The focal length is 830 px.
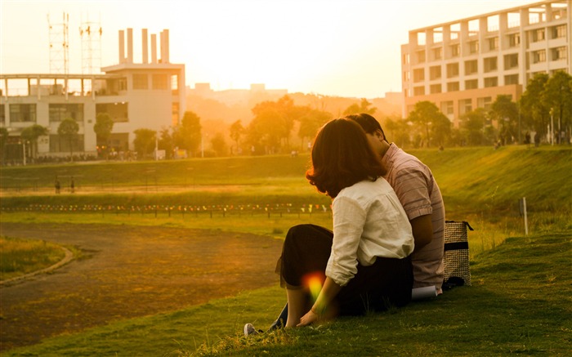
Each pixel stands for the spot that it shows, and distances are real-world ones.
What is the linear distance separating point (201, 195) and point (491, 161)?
20680mm

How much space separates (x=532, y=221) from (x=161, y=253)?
1549cm

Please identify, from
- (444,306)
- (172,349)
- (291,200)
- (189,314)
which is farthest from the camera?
(291,200)

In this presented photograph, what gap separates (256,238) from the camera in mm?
37000

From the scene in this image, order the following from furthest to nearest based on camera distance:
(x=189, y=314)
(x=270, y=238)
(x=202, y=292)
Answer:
(x=270, y=238) → (x=202, y=292) → (x=189, y=314)

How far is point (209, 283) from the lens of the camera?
24766mm

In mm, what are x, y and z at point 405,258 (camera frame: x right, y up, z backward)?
(1000, -669, -6898)

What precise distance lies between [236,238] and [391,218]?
3072 cm

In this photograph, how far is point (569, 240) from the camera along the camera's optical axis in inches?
485

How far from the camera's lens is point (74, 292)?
24.1 meters

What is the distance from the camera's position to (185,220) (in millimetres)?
48594

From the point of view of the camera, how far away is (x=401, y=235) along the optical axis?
22.1 ft

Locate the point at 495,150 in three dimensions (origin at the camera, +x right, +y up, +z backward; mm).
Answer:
(15141, 2007, -59656)

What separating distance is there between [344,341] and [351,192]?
1.16 meters

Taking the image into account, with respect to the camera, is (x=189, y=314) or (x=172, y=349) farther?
(x=189, y=314)

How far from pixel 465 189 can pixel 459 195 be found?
155cm

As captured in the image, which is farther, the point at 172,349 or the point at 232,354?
the point at 172,349

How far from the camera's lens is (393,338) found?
244 inches

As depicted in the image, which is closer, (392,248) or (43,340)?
(392,248)

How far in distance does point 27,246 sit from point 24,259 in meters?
3.37

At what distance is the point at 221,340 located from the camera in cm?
749

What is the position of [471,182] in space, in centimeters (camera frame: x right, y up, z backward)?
(1176, -26, -5247)

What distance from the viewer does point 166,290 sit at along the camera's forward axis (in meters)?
23.9
